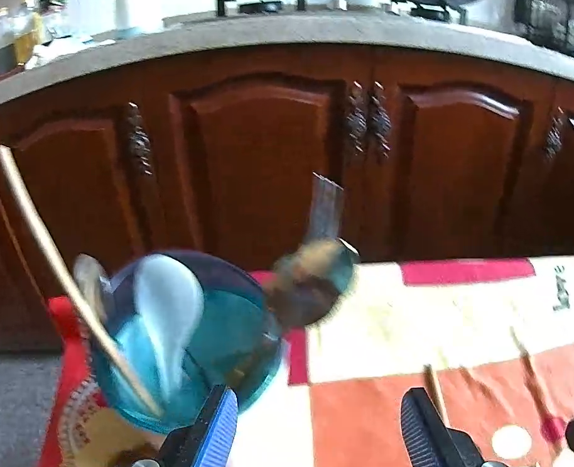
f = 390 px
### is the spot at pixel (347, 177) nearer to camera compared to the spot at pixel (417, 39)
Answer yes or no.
No.

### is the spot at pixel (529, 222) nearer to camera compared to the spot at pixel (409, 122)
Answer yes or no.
No.

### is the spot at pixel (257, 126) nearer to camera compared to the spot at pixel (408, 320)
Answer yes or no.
No.

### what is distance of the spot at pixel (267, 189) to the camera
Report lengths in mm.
Around 762 millimetres.

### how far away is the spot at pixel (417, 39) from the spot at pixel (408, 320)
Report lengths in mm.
Around 501 millimetres.

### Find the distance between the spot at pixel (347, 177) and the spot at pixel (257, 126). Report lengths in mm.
Around 201 millimetres.

